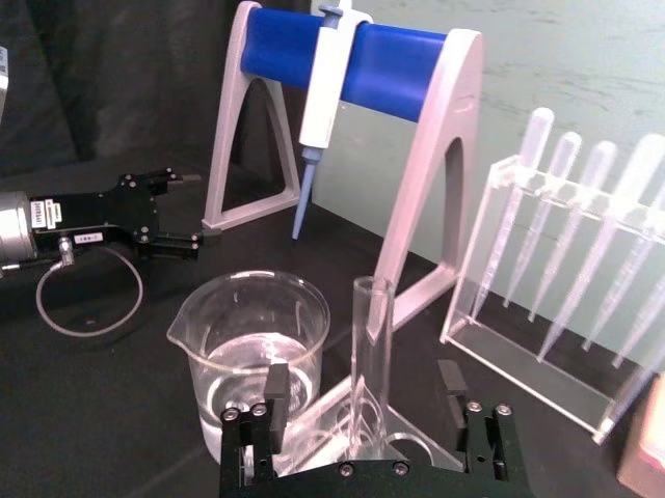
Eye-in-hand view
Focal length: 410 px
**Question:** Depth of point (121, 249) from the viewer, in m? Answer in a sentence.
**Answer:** The range from the camera to point (121, 249) is 0.490 metres.

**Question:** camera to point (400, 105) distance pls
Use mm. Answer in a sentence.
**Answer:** The estimated depth of point (400, 105) from the camera is 347 millimetres.

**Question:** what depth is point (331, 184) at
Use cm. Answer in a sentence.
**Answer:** The camera sees point (331, 184) at a depth of 102.8 centimetres.

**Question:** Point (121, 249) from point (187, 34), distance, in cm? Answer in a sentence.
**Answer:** Measured in 3D, the distance from point (121, 249) to point (187, 34) is 47.0 centimetres.

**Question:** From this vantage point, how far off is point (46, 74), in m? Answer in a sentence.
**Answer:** From where the picture was taken, point (46, 74) is about 0.630 metres away.

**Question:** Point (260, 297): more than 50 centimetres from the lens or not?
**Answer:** no

